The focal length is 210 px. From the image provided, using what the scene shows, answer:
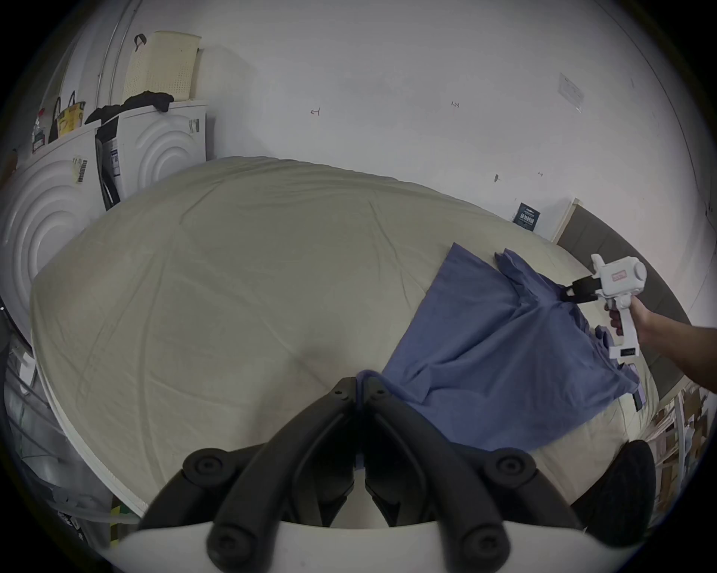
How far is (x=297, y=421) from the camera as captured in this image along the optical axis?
66 mm

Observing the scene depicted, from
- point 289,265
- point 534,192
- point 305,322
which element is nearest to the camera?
point 305,322

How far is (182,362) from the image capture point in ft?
0.504

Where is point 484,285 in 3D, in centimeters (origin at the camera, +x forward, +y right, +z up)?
(32.7, 21.8, 0.3)

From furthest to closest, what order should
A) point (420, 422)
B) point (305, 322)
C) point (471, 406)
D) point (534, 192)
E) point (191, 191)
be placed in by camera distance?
point (534, 192) > point (191, 191) > point (305, 322) > point (471, 406) > point (420, 422)

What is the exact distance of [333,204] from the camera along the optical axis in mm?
476

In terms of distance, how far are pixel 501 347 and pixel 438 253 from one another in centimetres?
22.7

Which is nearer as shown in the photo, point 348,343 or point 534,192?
point 348,343

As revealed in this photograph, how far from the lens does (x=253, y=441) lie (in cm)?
12.7

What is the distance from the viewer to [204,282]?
0.231m

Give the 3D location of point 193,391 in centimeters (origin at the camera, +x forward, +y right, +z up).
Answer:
(13.8, -15.0, -9.4)

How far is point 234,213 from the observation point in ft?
1.217

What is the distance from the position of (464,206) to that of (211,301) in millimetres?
928

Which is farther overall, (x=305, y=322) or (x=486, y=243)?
(x=486, y=243)

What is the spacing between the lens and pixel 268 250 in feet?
0.988

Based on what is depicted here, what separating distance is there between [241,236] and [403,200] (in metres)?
0.487

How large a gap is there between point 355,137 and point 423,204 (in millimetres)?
547

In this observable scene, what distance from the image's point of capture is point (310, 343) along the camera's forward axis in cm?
20.5

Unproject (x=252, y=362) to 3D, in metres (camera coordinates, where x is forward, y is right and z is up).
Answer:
(0.176, -0.100, -0.071)

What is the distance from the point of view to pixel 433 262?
0.363m

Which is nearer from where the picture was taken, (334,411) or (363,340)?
(334,411)

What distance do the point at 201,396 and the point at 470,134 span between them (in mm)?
1254

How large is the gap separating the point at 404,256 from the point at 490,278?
6.78 inches
